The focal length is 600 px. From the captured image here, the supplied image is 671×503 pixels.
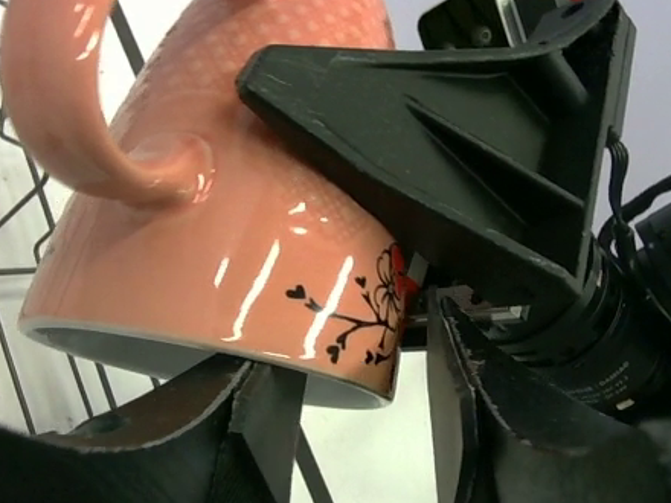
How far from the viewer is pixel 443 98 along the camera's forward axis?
0.130 m

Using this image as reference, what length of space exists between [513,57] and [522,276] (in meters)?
0.057

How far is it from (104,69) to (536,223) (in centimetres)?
46.9

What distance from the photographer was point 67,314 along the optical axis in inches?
4.45

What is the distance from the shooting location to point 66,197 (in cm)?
41.0

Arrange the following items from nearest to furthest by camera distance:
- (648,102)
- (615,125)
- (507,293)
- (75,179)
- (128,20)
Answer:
(75,179) → (507,293) → (615,125) → (128,20) → (648,102)

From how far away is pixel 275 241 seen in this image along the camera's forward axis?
4.34 inches

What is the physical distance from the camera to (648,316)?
21.8 centimetres

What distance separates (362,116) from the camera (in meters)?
0.113

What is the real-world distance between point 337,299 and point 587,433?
0.058 meters

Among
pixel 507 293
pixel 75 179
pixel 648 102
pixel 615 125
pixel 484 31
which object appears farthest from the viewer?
pixel 648 102

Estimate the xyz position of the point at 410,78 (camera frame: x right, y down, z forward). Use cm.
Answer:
(1.6, -3.7, 12.4)

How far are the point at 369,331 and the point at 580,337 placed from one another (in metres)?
0.114

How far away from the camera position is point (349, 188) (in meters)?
0.117

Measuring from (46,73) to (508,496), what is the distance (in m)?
0.087

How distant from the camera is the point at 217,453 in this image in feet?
0.294

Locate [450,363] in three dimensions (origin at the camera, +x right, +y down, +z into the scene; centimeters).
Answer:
(2.0, 1.9, 10.2)

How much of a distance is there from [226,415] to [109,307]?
1.27 inches

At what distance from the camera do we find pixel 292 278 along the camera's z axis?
0.362ft

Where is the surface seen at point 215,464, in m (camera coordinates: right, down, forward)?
(-0.017, 0.031, 0.089)

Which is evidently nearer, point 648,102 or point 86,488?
point 86,488

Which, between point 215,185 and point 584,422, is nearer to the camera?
point 584,422

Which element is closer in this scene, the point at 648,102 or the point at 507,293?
the point at 507,293
